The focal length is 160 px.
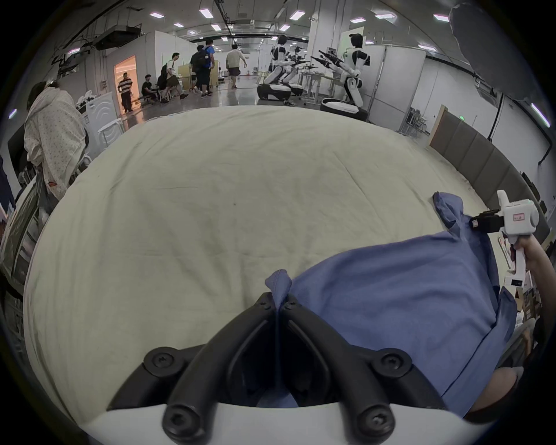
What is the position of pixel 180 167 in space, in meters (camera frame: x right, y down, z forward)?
(-0.185, -0.106, 0.265)

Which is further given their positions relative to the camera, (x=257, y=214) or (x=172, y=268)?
(x=257, y=214)

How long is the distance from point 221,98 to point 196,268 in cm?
476.8

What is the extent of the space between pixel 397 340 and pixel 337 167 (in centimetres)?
30.4

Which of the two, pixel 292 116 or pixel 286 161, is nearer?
pixel 286 161

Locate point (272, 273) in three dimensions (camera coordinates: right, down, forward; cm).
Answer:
(-0.6, 4.9, 15.7)

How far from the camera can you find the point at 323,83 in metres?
3.56

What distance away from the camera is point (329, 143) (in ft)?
1.28

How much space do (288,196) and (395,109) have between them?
3.20m

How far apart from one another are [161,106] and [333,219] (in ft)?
19.35

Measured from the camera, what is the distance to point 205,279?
146 mm

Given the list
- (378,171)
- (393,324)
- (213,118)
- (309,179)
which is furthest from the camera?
(213,118)

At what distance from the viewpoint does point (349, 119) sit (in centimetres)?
67.4

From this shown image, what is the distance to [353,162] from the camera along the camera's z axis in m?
0.34

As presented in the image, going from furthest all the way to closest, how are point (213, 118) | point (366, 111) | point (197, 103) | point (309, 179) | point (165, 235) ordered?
point (197, 103), point (366, 111), point (213, 118), point (309, 179), point (165, 235)

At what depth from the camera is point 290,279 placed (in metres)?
0.15

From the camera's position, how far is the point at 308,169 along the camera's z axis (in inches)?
11.30

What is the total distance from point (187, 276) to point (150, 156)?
33.7 centimetres

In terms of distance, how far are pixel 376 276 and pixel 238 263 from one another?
0.505 feet

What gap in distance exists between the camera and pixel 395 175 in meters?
0.34

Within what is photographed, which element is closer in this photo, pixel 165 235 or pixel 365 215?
pixel 165 235

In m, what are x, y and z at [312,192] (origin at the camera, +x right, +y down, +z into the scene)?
(0.052, -0.046, 0.244)

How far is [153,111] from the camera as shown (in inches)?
115.24
